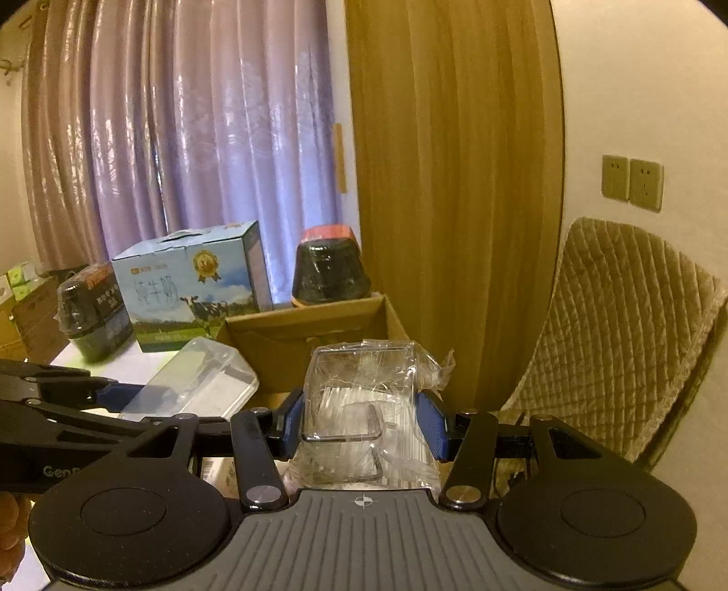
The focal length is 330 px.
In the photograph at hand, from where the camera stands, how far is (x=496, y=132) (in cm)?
61.7

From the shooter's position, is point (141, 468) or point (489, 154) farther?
point (489, 154)

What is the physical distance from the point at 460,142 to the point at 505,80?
200mm

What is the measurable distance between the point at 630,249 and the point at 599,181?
0.198 meters

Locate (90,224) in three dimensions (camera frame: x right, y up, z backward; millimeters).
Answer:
(-1278, 428, -1184)

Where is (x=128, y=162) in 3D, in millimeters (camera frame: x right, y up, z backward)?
(-1048, 692, -1152)

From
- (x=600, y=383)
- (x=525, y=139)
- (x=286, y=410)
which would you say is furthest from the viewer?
(x=525, y=139)

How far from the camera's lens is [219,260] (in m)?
0.514

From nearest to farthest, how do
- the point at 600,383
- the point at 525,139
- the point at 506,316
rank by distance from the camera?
the point at 600,383 → the point at 525,139 → the point at 506,316

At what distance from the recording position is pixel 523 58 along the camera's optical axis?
539 mm

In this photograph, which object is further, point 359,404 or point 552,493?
point 359,404

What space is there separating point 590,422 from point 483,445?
674 millimetres

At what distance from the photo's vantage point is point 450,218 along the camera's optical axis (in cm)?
69.4

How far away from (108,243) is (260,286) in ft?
4.194

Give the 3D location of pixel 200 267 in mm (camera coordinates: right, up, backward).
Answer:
(-265, 78, -516)

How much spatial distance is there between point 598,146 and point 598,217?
0.520 ft

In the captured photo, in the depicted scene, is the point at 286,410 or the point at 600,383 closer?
the point at 286,410

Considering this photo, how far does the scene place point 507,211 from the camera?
701mm

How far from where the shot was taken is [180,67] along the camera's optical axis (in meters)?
1.027

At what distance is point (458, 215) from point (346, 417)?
2.140 ft

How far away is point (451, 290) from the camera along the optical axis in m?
0.770

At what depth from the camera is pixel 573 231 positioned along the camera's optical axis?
61.0cm

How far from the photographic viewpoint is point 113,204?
3.972 ft
